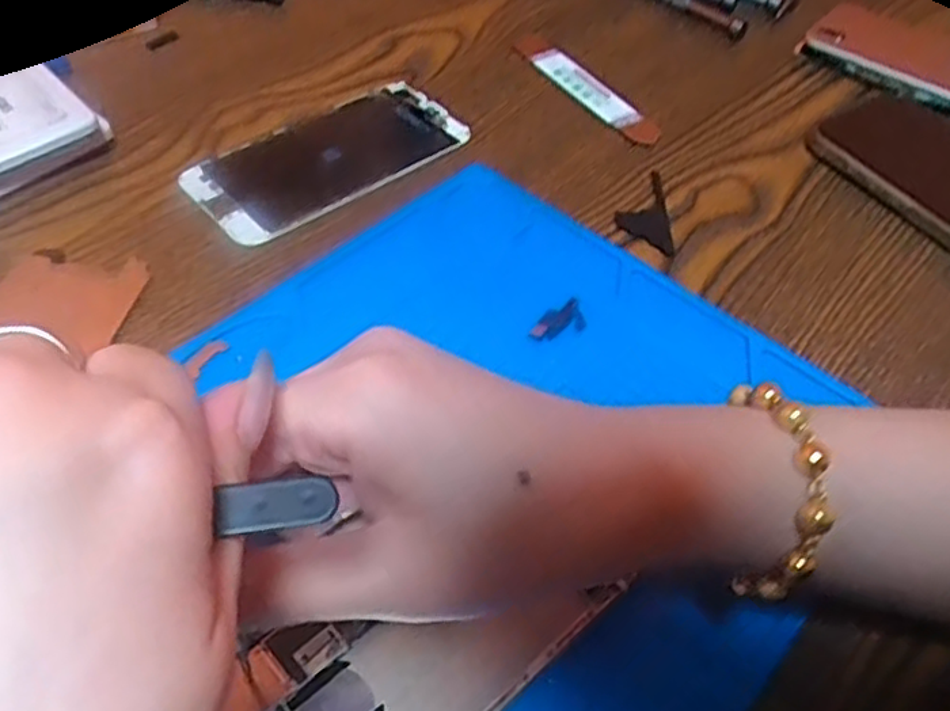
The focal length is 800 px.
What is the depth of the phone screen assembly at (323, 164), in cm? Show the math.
Edges: (206, 214), (452, 114)
True span ≈ 12.9 cm
Span in pixels = √((452 - 206)² + (214 - 114)²) = 266 px
Depth = focal length · true span / span in pixels = 800 · 12.9 / 266 = 38.8 cm
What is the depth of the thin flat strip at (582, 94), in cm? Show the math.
Edges: (521, 39), (656, 143)
True span ≈ 9.4 cm
Span in pixels = √((656 - 521)² + (143 - 39)²) = 170 px
Depth = focal length · true span / span in pixels = 800 · 9.4 / 170 = 44.2 cm
